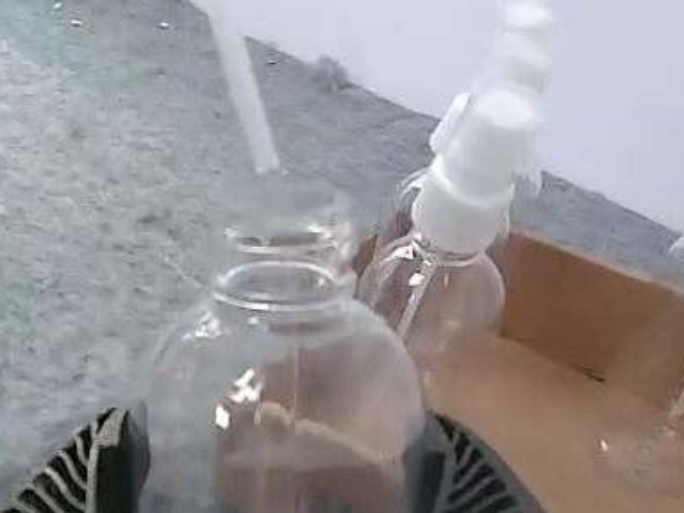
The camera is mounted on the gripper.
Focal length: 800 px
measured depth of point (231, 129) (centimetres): 51.0
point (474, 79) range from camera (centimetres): 54.8
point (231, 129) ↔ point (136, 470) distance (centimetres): 41.0
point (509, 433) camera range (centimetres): 31.7
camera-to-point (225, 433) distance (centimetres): 11.1
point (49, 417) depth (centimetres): 28.3
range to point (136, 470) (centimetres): 11.8
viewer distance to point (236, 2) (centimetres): 66.7
